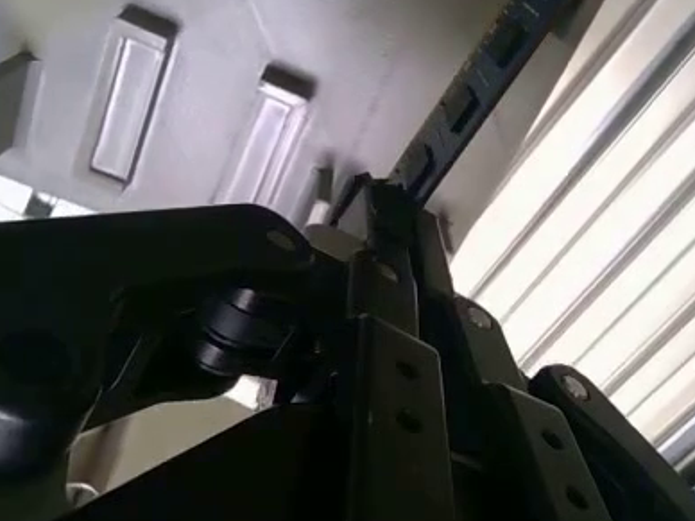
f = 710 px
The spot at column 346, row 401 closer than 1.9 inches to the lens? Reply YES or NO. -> NO.
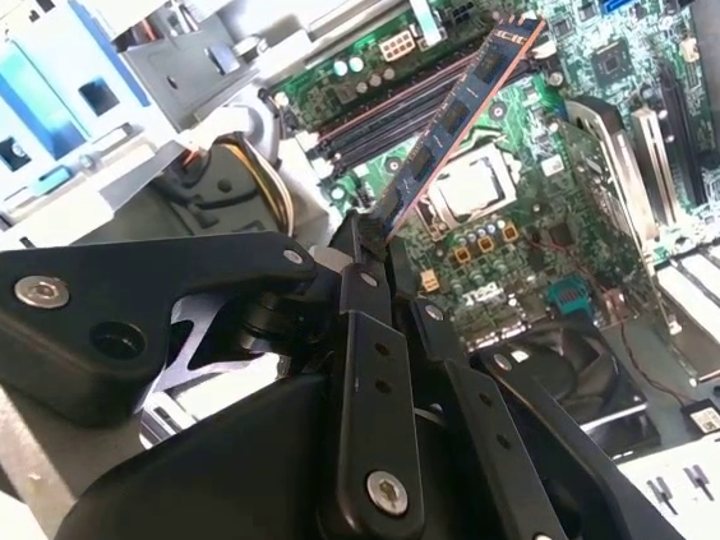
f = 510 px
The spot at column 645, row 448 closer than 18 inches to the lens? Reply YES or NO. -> YES.
